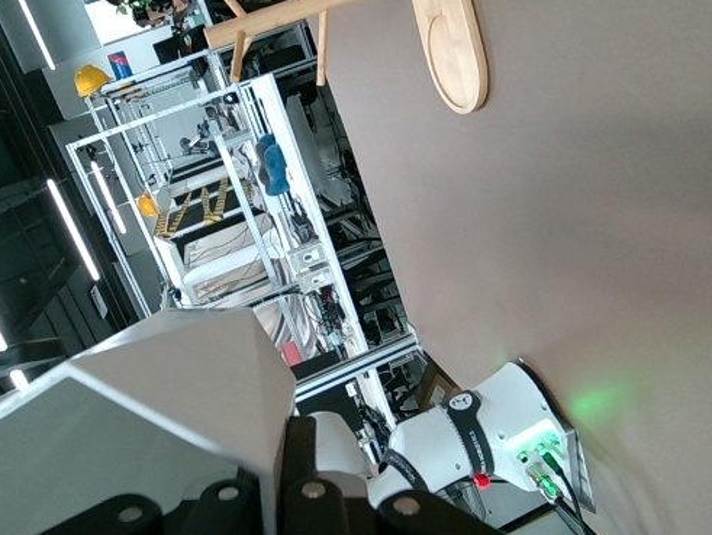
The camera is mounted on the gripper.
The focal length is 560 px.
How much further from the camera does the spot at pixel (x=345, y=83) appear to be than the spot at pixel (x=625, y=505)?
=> about 19 inches
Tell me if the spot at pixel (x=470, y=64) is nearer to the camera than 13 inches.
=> no
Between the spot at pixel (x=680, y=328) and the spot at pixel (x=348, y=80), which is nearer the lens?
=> the spot at pixel (x=680, y=328)
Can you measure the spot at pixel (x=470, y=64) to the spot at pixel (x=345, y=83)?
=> about 27 inches
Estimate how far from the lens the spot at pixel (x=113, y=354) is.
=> about 6 inches
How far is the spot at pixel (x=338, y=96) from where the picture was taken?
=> about 57 inches
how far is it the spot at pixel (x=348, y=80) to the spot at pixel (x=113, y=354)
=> about 49 inches
